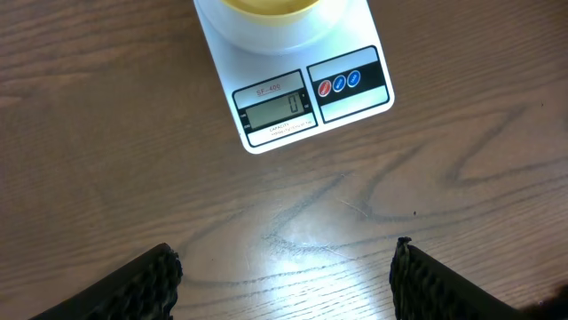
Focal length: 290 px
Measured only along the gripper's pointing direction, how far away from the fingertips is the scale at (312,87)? 20.0 cm
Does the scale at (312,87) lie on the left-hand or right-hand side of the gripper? right
